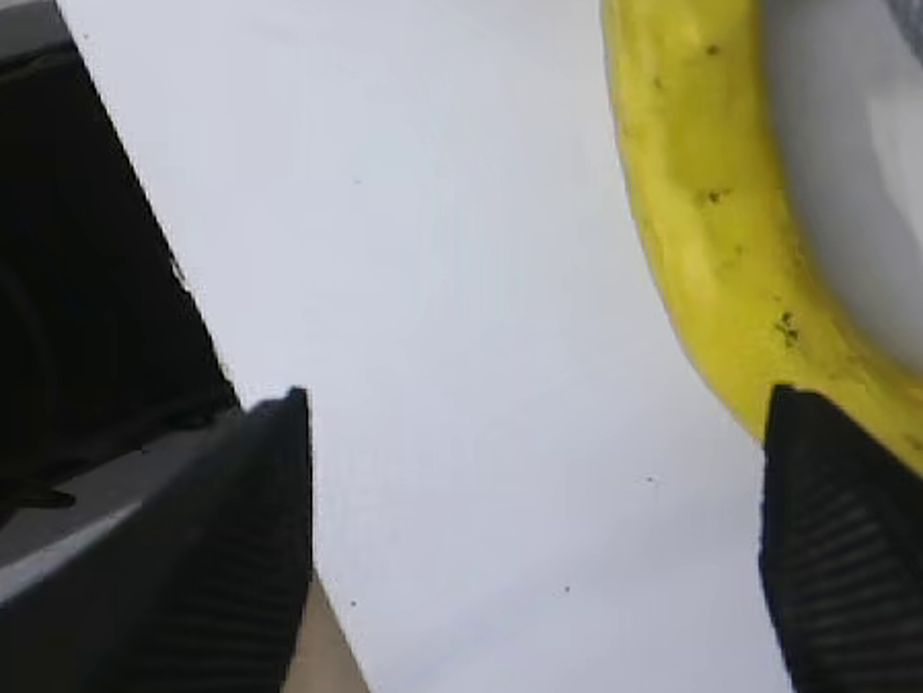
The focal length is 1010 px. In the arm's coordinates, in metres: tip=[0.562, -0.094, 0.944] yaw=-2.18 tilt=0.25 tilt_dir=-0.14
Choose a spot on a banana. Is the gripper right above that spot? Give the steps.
Banana: pixel (702, 142)
Going straight down, the gripper lands at: (582, 239)
Error right in the image: about 0.025 m
Error up in the image: about 0.029 m
Image right, in the arm's axes = (cos(yaw), sin(yaw)) = (cos(-2.18), sin(-2.18)) = (-0.572, -0.820)
Image up, in the arm's axes = (-sin(yaw), cos(yaw)) = (0.820, -0.572)
Move = error right * image right + error up * image up = 0.025 * (-0.572, -0.820) + 0.029 * (0.820, -0.572) = (0.009, -0.037) m
New position = tip + move = (0.562, -0.094) + (0.009, -0.037) = (0.571, -0.131) m
Distance to move = sqrt(0.009^2 + (-0.037)^2) = 0.038 m
Lined up (within 0.02 m)? 0.038 >= 0.02, so no
